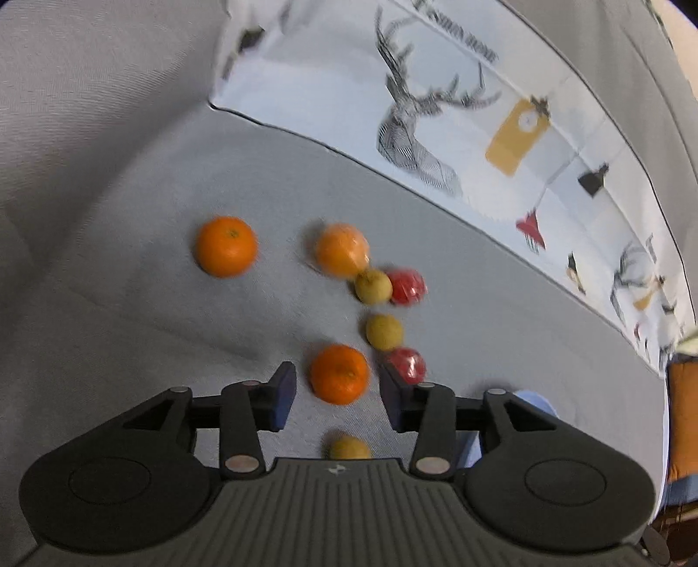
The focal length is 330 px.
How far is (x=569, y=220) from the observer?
1.467 ft

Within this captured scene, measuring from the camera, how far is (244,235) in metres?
0.193

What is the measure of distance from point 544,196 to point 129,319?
21.50 inches

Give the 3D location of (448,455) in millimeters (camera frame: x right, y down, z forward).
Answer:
(24, 37, 63)

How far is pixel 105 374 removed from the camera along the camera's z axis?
0.150 meters

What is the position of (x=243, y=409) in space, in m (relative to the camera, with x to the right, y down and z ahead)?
(-0.027, 0.033, 0.084)

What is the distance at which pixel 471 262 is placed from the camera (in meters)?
0.334

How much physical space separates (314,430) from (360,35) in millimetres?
383

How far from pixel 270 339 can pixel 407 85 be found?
0.331 metres

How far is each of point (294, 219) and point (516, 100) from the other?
34.6 cm

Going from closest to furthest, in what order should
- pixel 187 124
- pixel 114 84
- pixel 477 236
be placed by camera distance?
pixel 114 84 → pixel 187 124 → pixel 477 236

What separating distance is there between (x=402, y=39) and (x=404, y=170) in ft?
0.539

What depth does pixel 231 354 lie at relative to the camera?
19.2cm

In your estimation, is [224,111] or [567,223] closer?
[224,111]

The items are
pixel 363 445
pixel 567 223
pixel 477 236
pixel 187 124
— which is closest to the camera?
pixel 363 445

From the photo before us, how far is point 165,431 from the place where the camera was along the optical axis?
6.7cm

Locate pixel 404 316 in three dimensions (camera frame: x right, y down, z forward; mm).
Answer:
(54, 21, 267)

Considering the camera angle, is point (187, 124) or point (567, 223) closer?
point (187, 124)

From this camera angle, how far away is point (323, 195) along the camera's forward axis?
26.9 cm

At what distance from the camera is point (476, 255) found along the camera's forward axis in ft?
1.123

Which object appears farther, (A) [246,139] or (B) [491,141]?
(B) [491,141]

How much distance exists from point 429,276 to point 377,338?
9.9cm

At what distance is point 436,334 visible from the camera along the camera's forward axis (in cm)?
27.6
